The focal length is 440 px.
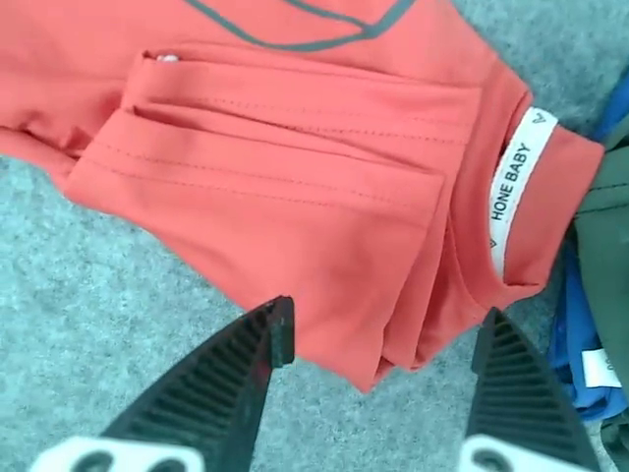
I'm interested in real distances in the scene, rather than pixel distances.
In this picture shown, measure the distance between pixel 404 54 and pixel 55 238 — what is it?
0.142 metres

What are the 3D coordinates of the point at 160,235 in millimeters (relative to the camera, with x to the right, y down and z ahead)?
(-58, 0, 158)

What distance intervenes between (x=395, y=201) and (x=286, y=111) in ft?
0.164

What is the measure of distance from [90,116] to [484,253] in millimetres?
143

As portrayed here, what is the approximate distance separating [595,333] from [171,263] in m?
0.159

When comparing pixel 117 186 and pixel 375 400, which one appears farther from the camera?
pixel 375 400

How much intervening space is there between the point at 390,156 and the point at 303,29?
0.176ft

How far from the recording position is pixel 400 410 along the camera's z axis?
197 mm

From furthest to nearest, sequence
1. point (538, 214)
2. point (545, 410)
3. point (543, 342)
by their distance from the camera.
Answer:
point (543, 342)
point (538, 214)
point (545, 410)

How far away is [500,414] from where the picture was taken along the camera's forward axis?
0.086 meters

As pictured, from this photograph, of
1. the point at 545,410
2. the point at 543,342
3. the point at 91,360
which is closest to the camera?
the point at 545,410

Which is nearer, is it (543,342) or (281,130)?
(281,130)

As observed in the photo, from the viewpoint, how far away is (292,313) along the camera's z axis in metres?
0.125

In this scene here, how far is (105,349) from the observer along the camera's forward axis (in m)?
0.173

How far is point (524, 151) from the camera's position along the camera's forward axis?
146 millimetres

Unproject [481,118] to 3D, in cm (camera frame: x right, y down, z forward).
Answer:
(5.5, -4.1, 15.5)

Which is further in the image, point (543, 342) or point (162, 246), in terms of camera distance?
point (543, 342)

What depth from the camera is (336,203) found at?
0.155m

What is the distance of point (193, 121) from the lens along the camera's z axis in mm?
155

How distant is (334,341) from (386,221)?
0.155ft

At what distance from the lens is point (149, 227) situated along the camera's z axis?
0.156 m

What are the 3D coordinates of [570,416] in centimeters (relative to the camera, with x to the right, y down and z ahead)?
(4.6, 3.4, 8.4)

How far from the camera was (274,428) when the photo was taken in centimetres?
19.0
